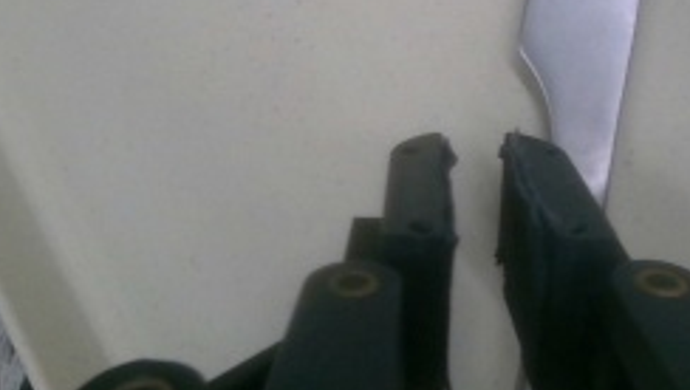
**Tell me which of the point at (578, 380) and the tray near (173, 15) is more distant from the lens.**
The tray near (173, 15)

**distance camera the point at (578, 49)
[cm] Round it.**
12 centimeters

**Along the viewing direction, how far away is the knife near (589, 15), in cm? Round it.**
12 centimeters

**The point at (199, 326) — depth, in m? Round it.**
0.14 meters

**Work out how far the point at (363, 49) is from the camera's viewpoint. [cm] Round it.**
13 centimeters

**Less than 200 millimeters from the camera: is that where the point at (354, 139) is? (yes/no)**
Yes

